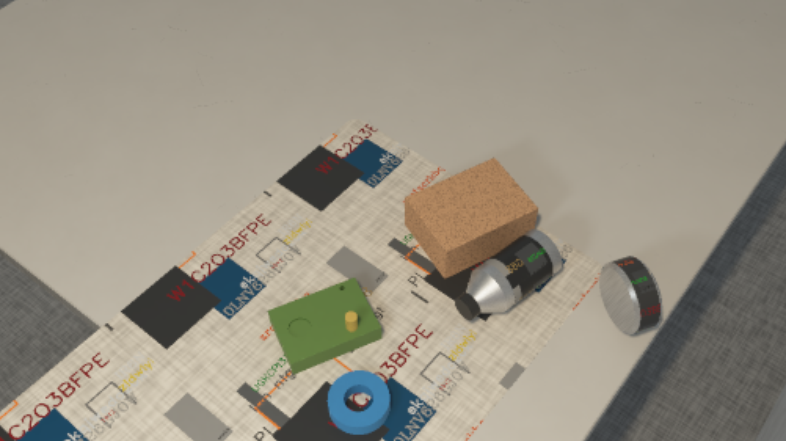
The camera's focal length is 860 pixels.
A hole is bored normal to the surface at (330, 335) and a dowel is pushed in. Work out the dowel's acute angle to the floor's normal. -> 0°.
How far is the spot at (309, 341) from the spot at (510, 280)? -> 23.6 centimetres.
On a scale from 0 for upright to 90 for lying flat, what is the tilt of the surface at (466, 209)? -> 90°.
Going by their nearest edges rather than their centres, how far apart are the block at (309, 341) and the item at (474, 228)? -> 10.0 centimetres.
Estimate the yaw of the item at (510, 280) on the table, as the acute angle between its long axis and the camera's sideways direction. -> 39°.
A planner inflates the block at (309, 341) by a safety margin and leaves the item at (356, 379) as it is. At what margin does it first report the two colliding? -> 3.3 centimetres.
